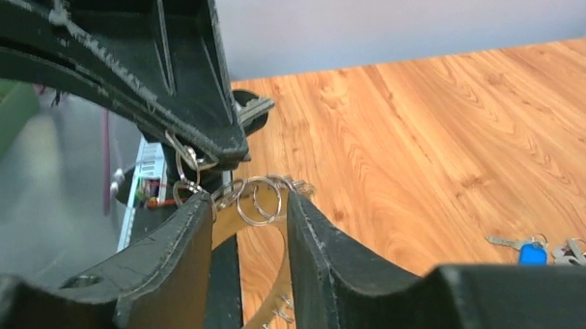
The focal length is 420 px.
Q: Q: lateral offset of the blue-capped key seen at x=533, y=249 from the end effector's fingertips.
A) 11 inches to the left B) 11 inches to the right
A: B) 11 inches to the right
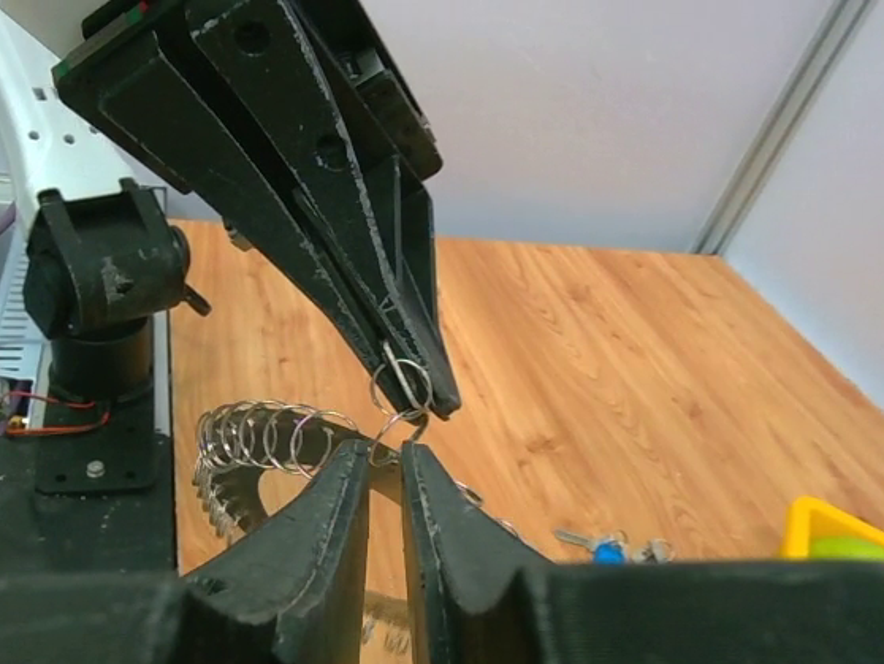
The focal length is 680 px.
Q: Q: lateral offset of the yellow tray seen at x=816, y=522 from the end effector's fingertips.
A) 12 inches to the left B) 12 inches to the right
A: B) 12 inches to the right
